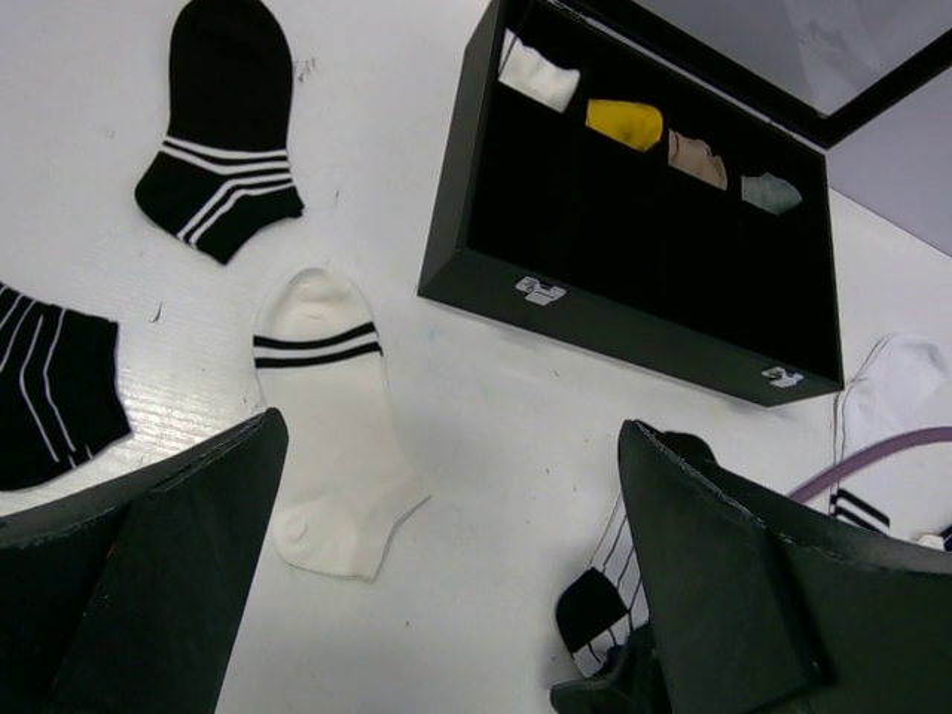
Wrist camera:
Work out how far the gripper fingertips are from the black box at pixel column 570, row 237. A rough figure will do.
~333 millimetres
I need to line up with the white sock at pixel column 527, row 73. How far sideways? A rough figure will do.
43 millimetres right
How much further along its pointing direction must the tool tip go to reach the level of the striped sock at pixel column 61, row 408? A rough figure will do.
~93 millimetres
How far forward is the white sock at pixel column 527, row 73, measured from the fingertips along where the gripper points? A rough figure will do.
~388 millimetres
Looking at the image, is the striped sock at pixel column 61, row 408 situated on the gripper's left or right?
left
